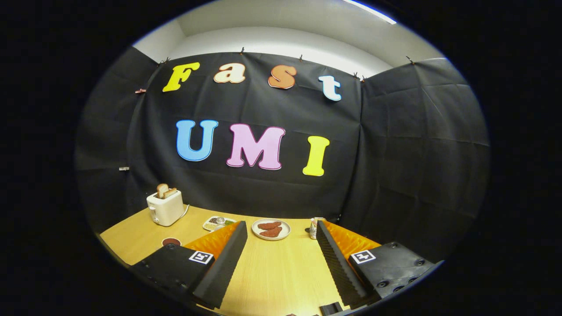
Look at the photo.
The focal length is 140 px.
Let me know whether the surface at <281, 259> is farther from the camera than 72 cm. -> No.
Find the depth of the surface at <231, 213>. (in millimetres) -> 885 mm.
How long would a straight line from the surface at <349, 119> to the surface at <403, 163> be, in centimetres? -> 55.4 cm.
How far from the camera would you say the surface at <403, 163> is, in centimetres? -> 60.6 cm.
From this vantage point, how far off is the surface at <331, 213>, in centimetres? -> 100.5 cm.
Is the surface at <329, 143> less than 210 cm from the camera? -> Yes.
